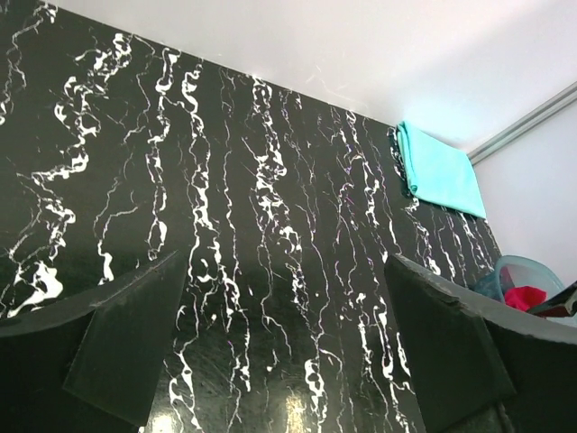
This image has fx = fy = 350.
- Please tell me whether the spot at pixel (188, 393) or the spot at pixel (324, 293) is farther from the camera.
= spot at pixel (324, 293)
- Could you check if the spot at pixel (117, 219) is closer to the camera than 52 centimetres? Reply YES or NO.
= YES
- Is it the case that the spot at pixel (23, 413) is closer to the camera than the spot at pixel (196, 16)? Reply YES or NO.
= YES
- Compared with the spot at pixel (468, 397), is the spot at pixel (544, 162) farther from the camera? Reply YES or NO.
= YES
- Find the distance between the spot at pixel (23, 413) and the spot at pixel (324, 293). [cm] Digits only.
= 45.7
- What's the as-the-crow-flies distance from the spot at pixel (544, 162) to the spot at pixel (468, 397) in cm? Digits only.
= 92.8
